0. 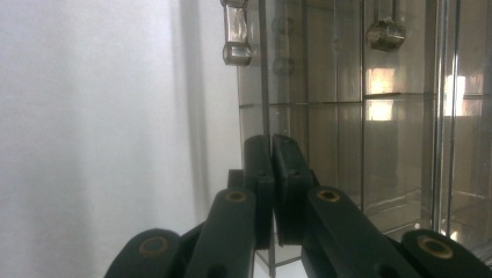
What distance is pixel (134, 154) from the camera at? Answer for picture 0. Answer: 0.146 metres
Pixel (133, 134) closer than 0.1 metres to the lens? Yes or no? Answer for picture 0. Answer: no
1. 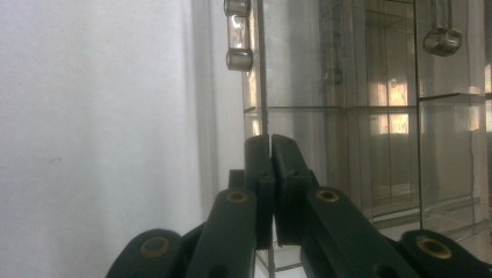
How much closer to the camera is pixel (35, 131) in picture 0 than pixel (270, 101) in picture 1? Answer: 0.053 metres
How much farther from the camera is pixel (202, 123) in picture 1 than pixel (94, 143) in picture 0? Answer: 0.023 metres
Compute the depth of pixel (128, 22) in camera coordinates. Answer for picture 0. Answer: 0.139 metres
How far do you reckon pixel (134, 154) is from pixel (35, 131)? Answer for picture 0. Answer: 0.047 metres
